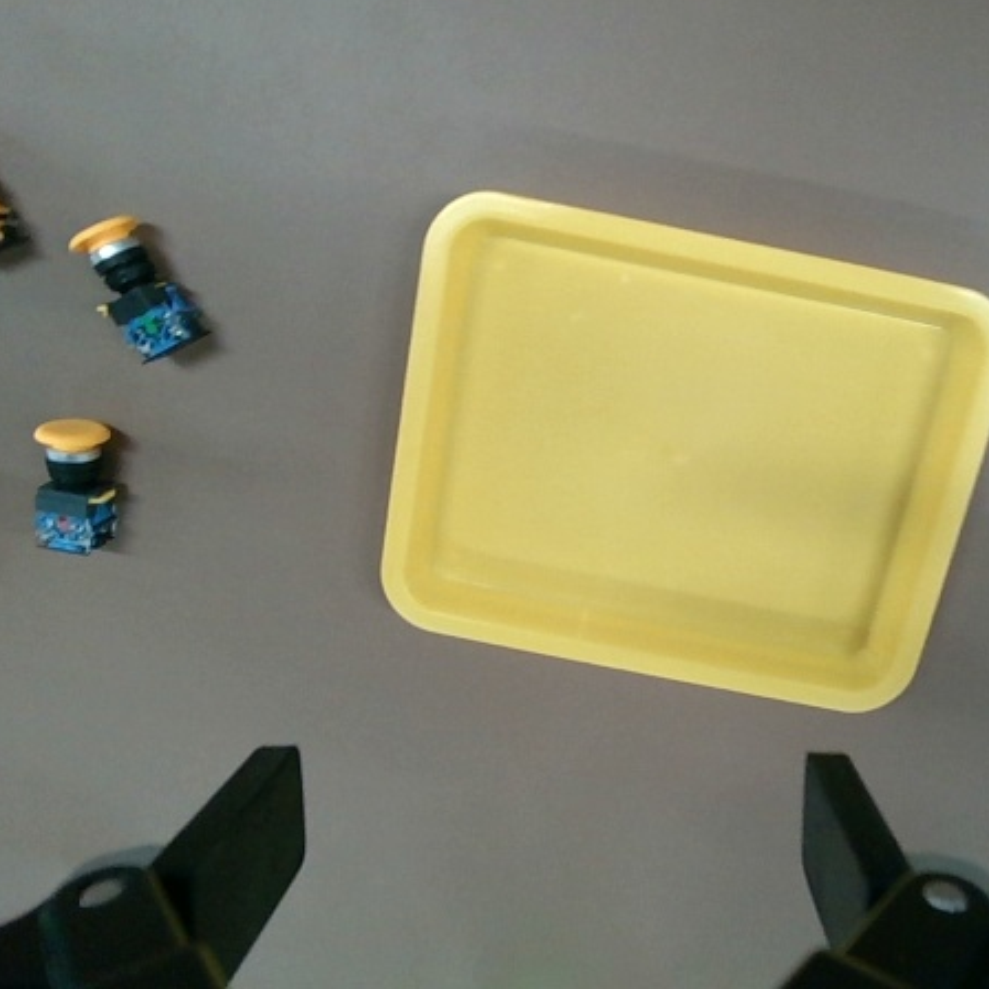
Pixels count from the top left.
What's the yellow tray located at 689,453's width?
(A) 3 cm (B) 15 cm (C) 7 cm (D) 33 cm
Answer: (D)
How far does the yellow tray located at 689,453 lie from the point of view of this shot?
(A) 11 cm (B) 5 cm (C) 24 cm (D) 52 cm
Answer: (D)
